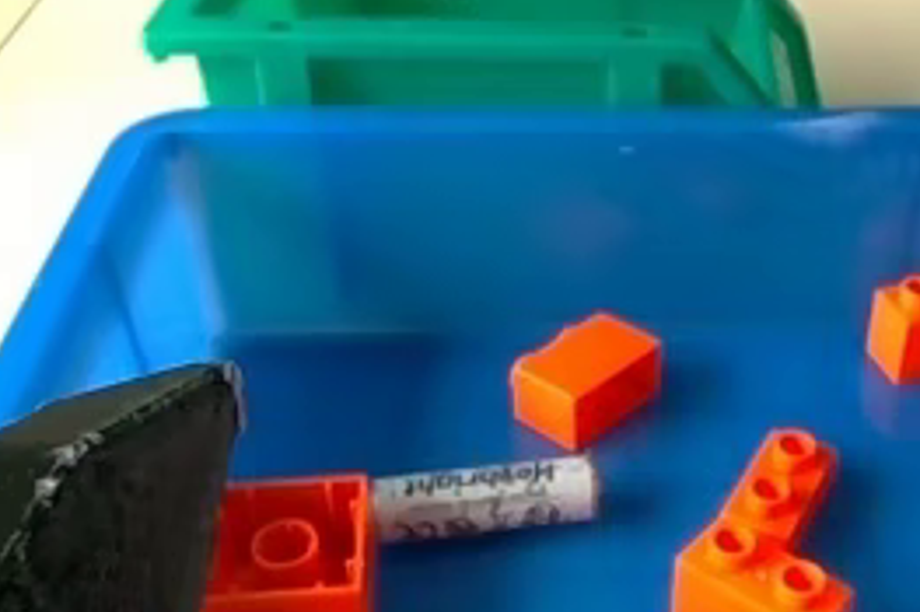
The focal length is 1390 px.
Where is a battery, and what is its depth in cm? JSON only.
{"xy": [547, 491], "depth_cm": 27.7}
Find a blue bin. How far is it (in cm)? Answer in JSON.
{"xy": [369, 257], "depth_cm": 33.1}
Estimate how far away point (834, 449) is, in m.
0.31
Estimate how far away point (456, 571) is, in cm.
27.5
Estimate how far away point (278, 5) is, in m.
0.41
